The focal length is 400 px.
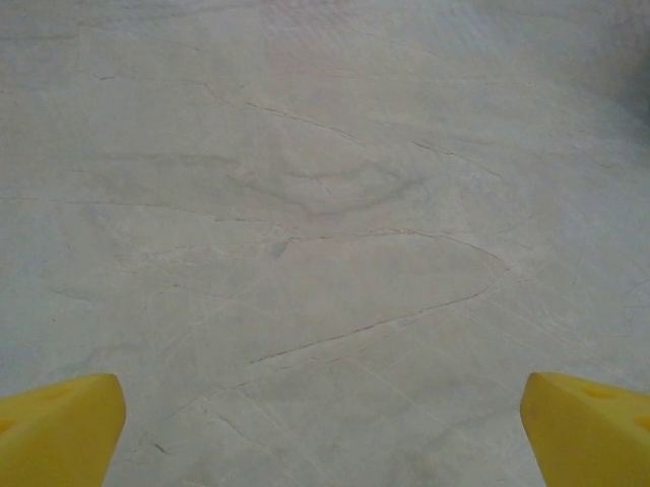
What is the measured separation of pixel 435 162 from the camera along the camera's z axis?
215 mm

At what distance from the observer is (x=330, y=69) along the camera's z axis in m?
0.267

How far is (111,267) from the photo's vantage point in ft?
0.563

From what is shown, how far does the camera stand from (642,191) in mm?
207

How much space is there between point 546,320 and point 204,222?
155 millimetres

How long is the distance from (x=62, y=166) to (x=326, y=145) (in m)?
0.140

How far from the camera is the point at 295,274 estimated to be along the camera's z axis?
0.172m

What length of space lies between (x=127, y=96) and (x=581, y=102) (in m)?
0.286

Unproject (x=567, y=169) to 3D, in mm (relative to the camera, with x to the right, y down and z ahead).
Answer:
(135, -41, 215)

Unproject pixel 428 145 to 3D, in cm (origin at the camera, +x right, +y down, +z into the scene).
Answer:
(6.1, -5.6, 22.4)

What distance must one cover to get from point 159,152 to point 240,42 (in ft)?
0.405

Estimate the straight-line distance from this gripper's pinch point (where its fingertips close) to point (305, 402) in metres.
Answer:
0.053

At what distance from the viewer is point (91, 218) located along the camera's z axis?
18.7 centimetres

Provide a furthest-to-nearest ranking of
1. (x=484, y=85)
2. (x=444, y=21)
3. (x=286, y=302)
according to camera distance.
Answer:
(x=444, y=21) > (x=484, y=85) > (x=286, y=302)

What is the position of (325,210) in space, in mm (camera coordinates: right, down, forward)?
(3, -17, 194)

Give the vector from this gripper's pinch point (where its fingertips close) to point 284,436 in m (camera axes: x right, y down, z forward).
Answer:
(-0.012, 0.030, 0.042)

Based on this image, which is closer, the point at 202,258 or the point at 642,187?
the point at 202,258

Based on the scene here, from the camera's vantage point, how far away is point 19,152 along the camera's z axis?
213 mm

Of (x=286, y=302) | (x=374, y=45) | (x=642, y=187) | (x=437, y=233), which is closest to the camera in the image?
(x=286, y=302)

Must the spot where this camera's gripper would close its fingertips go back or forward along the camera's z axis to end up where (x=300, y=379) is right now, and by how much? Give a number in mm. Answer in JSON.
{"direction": "forward", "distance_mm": 53}

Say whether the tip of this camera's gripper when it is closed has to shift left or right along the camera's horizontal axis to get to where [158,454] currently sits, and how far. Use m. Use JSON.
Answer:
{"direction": "left", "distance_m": 0.054}

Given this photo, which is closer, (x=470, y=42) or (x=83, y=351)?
(x=83, y=351)

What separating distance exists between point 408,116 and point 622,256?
132 millimetres

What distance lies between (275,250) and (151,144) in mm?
101

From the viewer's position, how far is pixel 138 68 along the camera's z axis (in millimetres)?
263

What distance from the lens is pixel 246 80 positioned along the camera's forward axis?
0.844 ft
